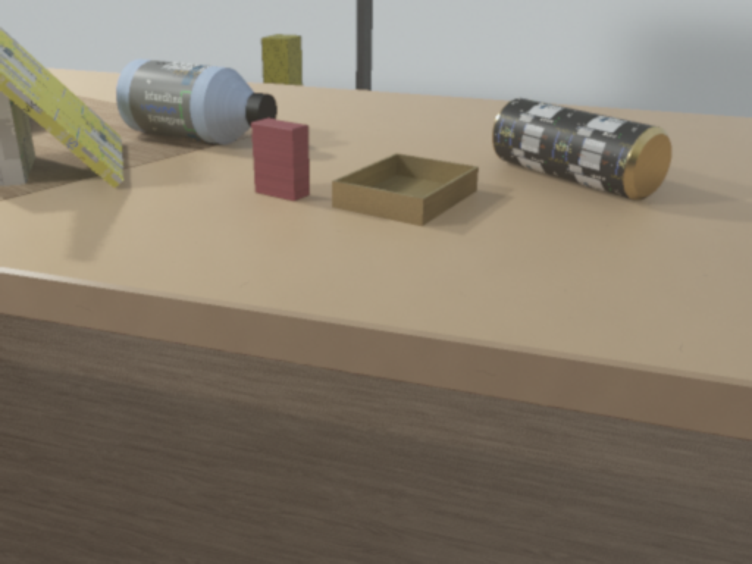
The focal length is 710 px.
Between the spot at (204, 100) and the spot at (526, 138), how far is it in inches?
10.5
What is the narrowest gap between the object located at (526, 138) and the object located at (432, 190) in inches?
2.3
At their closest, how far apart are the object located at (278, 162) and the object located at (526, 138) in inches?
6.5
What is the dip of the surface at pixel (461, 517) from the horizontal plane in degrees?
0
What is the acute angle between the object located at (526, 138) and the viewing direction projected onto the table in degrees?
38
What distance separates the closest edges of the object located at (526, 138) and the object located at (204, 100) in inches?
7.3
